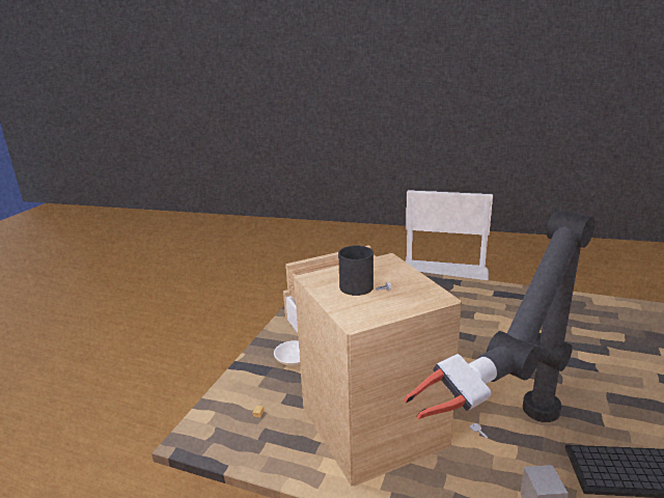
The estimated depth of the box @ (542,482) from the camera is forty-one inches.
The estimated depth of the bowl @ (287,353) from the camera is sixty-three inches.
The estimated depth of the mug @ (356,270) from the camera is forty-three inches.
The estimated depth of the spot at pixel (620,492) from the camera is forty-three inches.
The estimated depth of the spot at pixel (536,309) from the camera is forty inches.
